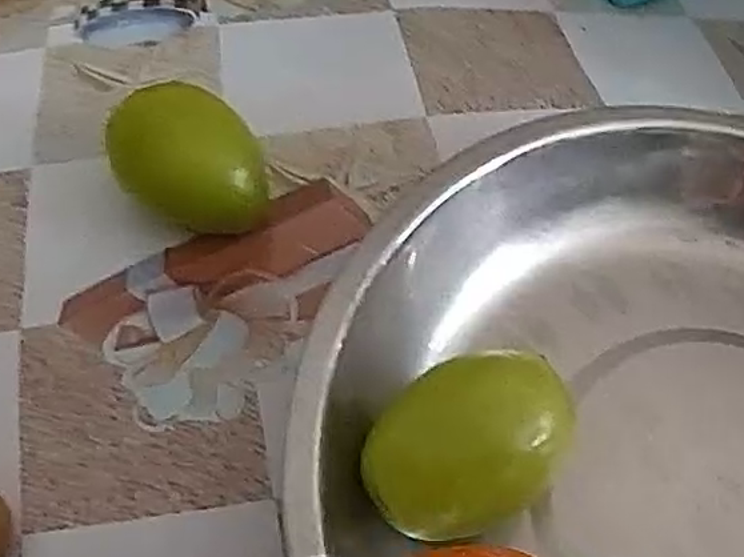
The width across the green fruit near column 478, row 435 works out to 5.0 centimeters.
